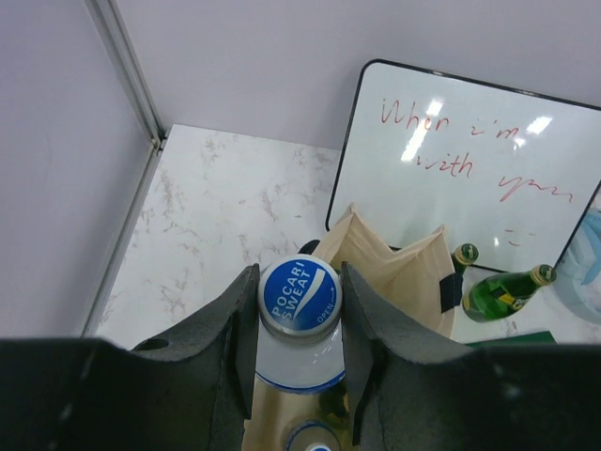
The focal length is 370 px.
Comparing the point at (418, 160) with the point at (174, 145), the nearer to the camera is the point at (418, 160).
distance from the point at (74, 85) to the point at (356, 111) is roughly 16.3 in
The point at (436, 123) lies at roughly 22.6 in from the camera.
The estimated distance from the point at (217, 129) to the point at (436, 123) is 17.2 in.
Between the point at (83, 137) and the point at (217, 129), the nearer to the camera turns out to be the point at (83, 137).
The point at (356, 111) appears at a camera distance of 22.7 in.
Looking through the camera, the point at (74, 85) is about 20.4 in away.
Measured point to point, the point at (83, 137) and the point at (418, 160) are 20.7 in apart.
